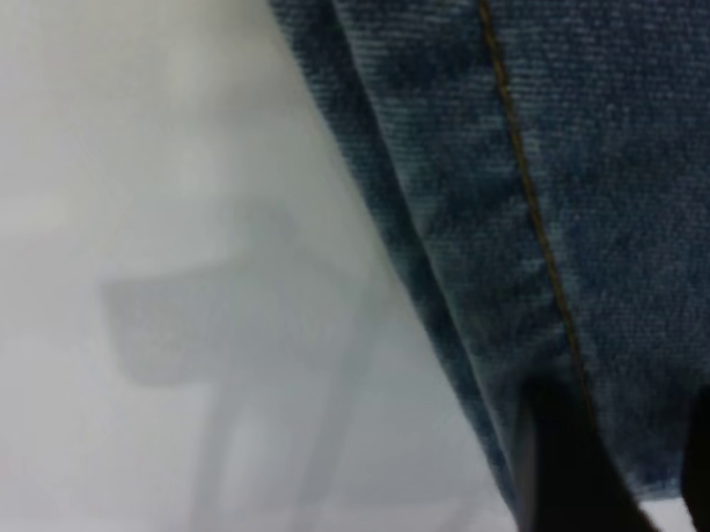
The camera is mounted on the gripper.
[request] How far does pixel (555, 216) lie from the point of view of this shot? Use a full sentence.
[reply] From where the picture was taken, pixel (555, 216) is about 0.111 meters away.
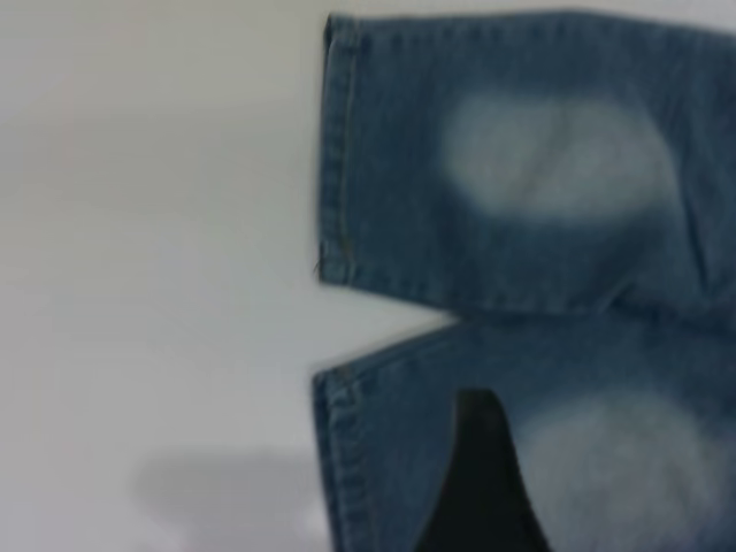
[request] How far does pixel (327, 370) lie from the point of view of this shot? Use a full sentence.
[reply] From where the picture was taken, pixel (327, 370) is about 0.426 meters away.
